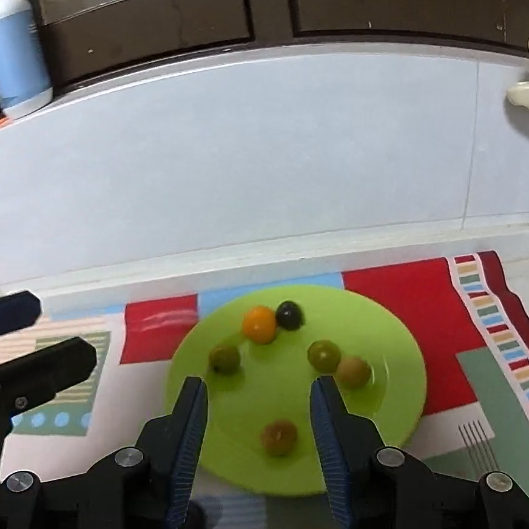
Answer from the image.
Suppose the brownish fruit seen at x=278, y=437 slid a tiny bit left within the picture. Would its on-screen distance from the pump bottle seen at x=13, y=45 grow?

no

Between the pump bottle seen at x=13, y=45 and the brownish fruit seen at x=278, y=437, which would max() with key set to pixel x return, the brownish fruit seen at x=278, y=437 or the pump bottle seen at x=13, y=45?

the brownish fruit

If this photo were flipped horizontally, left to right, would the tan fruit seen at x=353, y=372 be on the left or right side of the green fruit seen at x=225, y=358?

left

